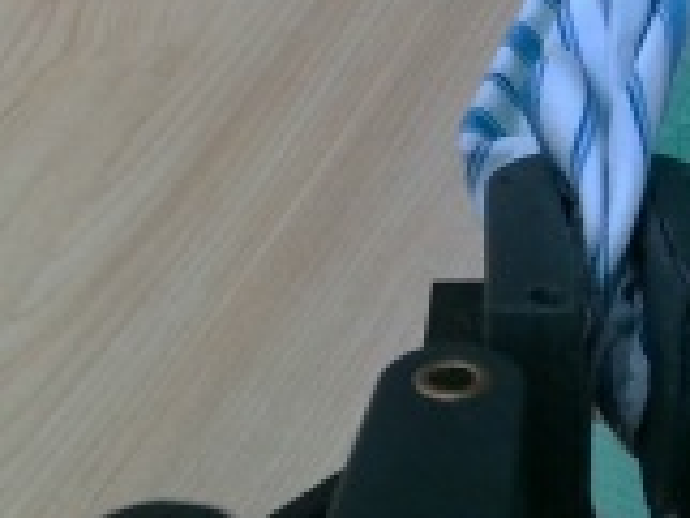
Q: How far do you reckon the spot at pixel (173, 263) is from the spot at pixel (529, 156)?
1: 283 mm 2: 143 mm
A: 2: 143 mm
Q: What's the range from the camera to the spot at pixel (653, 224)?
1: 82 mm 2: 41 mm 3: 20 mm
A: 1: 82 mm
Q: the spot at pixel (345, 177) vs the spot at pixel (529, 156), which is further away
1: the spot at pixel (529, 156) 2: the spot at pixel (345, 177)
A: 2: the spot at pixel (345, 177)
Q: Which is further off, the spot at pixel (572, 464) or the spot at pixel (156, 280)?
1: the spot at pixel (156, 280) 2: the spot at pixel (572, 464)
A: 1: the spot at pixel (156, 280)
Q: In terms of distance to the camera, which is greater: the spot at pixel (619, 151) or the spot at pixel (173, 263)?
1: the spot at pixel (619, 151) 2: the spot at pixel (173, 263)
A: 2: the spot at pixel (173, 263)
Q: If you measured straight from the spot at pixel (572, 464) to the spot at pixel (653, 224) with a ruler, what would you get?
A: 23 mm
